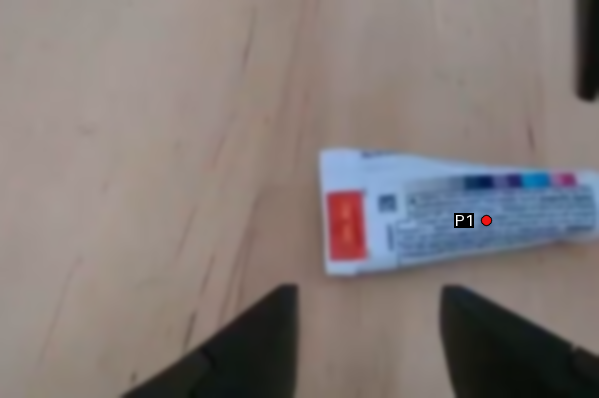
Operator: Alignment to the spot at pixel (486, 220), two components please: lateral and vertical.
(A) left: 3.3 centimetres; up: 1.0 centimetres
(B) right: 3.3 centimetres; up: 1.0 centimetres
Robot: B
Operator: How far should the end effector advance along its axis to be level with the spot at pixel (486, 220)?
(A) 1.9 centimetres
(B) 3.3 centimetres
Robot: B
